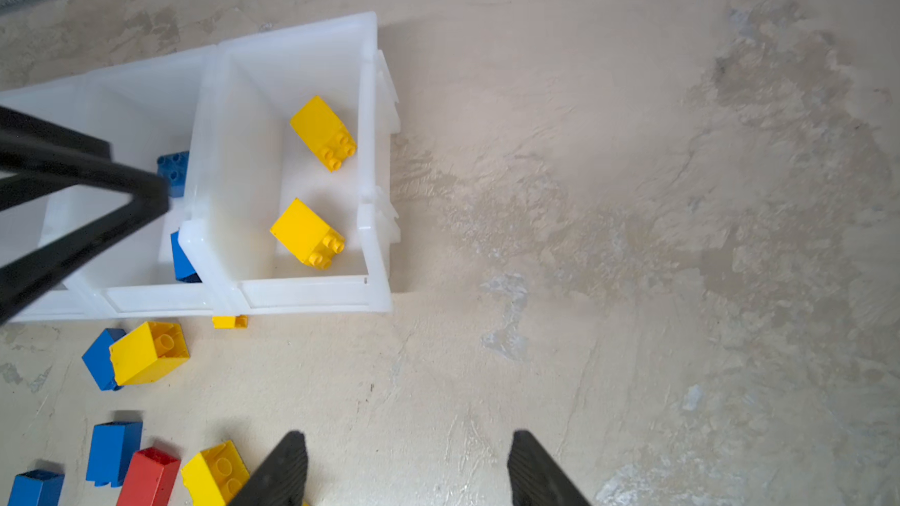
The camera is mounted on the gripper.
Prompt: The yellow brick at x=148, y=351 is the target. Which way does the small yellow lego at x=316, y=123 have to move in the image to reach it, right or left?
Response: Left

Prompt: Someone wants to drag the dark blue lego at x=36, y=490 to the small yellow lego at x=316, y=123. Do they drag it right or left in the picture?
Response: Right

Prompt: Toward the small yellow lego at x=316, y=123 in the image: is the dark blue lego at x=36, y=490 moved up or down?
Response: Up

Prompt: From the yellow brick at x=148, y=351, is the small yellow lego at x=316, y=123 down or up in the frame?
Response: Up

